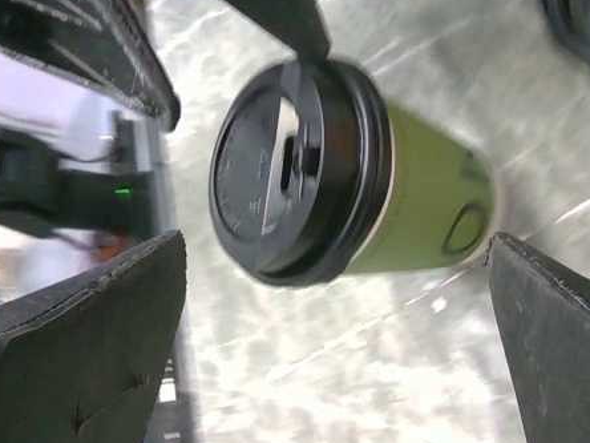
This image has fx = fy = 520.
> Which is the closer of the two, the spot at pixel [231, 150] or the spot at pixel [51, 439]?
The spot at pixel [51, 439]
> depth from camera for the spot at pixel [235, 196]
About 0.207 meters
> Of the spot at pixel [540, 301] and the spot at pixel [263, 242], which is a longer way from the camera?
The spot at pixel [263, 242]
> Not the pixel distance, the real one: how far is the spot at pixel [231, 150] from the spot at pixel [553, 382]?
About 0.149 meters
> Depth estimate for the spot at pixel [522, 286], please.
About 0.115 meters
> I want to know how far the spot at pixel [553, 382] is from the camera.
About 0.099 meters
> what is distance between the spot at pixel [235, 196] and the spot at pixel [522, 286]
About 0.121 meters
